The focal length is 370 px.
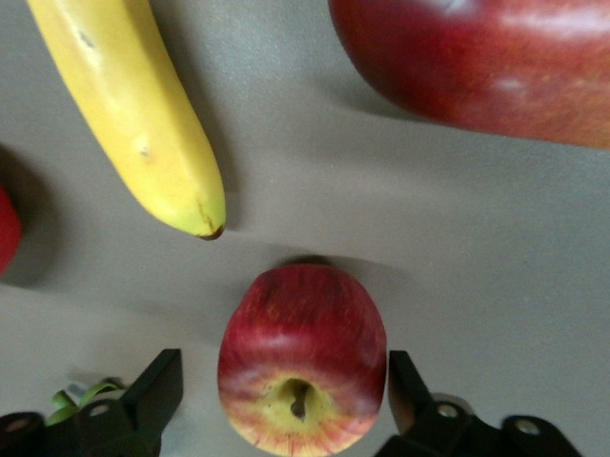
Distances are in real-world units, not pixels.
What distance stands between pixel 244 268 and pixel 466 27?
0.446 ft

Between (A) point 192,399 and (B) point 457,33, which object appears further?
(A) point 192,399

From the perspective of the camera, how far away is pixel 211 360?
0.21 meters

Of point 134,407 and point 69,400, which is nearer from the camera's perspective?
point 134,407

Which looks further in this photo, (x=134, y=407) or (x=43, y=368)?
(x=43, y=368)

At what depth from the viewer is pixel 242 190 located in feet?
0.56

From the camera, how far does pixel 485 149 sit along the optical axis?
152 millimetres

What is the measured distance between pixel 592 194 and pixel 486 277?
0.06 meters

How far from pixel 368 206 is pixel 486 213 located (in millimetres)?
52

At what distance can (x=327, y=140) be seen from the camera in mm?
158

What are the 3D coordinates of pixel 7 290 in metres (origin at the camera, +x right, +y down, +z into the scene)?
(-0.168, 0.033, 0.204)

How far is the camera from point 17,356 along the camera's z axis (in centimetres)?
22.1

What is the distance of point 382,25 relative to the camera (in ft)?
0.33

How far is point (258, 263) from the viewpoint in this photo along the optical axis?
182 millimetres

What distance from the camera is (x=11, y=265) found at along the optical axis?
198 millimetres

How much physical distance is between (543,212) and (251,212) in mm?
130

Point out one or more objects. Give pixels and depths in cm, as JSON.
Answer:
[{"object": "apple", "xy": [302, 357], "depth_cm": 12.2}]

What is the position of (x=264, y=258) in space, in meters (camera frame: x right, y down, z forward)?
(-0.021, 0.013, 0.181)
